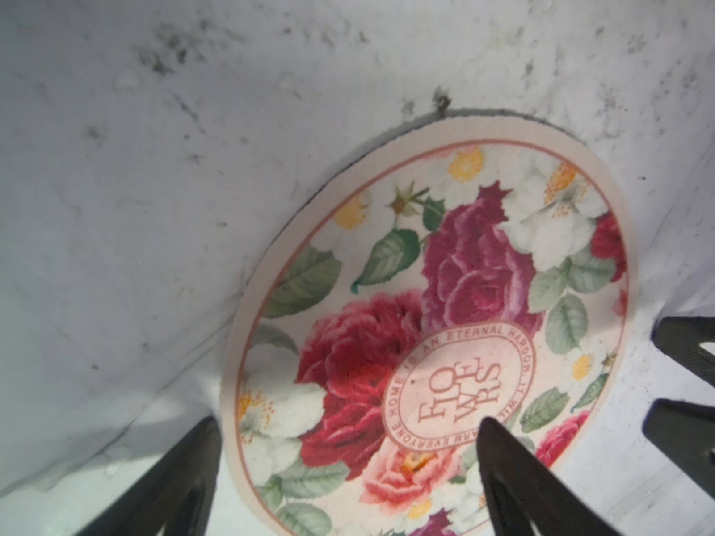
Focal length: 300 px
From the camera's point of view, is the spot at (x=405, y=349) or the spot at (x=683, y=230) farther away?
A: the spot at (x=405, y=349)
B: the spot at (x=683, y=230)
B
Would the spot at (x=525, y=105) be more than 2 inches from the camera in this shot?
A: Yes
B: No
A
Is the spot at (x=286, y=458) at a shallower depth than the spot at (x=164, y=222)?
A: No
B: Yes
A
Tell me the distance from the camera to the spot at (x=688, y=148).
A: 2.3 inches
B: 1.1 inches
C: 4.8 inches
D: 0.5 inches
C
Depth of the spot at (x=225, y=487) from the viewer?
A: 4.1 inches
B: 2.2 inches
A
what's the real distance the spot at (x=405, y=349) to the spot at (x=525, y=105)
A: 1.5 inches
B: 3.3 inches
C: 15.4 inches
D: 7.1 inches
B
